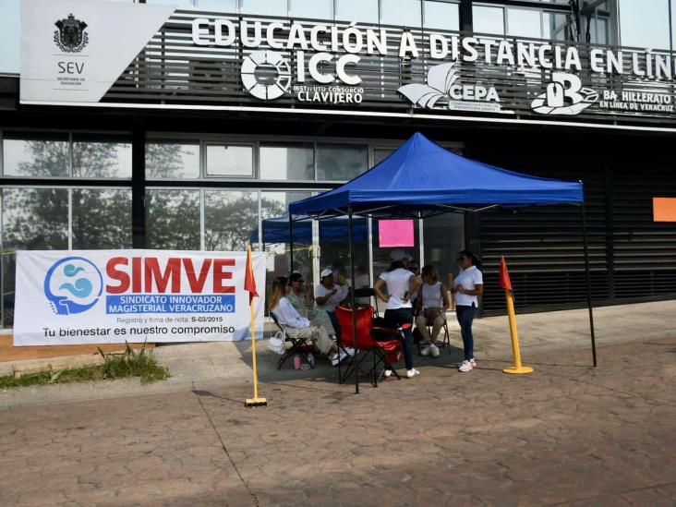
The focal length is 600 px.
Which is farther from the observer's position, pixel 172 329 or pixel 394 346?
pixel 172 329

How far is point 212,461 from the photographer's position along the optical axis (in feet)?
16.7

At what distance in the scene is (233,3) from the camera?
12.3m

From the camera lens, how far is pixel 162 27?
10633 mm

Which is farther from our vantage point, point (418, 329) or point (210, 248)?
point (210, 248)

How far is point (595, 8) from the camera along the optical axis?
14320mm

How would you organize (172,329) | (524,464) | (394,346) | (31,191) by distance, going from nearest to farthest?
(524,464)
(394,346)
(172,329)
(31,191)

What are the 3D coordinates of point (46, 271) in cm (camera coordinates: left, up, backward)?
(438, -26, -905)

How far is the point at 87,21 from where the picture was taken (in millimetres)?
10359

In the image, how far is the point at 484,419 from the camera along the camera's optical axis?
237 inches

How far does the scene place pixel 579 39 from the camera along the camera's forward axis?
1422 cm

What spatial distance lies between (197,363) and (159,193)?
3.91 m

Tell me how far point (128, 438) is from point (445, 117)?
856 centimetres

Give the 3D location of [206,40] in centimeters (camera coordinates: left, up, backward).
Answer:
(237, 385, -1086)

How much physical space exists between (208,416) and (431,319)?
428 cm

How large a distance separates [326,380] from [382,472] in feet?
11.6

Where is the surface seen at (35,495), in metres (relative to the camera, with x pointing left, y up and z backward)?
(2.23, -1.79, -4.44)

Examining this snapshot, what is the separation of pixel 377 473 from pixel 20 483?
2.79 meters

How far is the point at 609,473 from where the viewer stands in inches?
176

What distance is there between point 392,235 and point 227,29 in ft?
17.0

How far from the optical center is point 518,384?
742cm

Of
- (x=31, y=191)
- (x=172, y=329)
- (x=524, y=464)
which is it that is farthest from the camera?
(x=31, y=191)
